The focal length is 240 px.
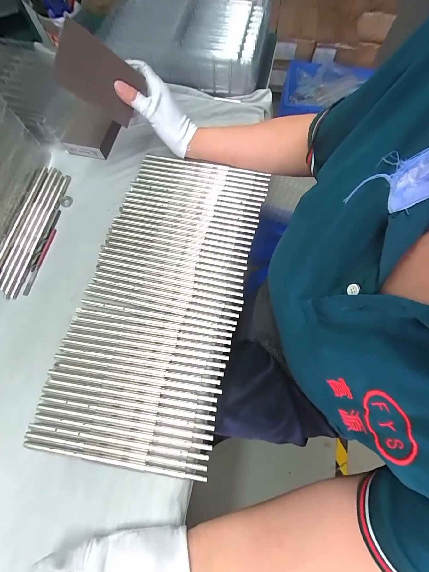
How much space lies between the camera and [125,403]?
0.955ft

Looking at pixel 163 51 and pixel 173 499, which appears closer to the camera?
pixel 173 499

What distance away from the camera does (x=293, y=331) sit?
25.2 centimetres

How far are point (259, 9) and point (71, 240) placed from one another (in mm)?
523

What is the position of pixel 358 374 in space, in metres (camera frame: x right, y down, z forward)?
(0.113, 0.070, 0.192)

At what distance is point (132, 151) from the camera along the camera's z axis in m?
0.416

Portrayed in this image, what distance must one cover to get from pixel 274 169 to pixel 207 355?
29.9 centimetres

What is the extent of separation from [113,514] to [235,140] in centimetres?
49.3

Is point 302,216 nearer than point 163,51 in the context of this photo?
Yes

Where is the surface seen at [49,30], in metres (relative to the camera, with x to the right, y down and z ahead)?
(-0.276, -0.429, 0.409)

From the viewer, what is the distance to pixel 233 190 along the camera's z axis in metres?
0.385

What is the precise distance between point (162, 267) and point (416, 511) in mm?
349

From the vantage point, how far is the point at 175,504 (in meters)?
0.262

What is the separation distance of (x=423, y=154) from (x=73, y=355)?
382 millimetres

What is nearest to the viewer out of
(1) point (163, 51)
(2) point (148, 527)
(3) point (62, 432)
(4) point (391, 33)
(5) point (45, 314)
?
(2) point (148, 527)

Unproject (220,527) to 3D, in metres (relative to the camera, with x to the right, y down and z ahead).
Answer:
(0.007, 0.243, 0.245)

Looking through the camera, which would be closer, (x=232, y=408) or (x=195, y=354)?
(x=195, y=354)

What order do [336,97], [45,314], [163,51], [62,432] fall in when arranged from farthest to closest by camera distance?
[336,97]
[163,51]
[45,314]
[62,432]

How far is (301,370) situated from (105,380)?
0.233 meters

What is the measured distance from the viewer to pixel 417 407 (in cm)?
16.4

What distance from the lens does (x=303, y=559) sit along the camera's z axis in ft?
0.750

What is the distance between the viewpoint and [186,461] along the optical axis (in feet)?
0.893

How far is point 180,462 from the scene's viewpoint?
0.272 m
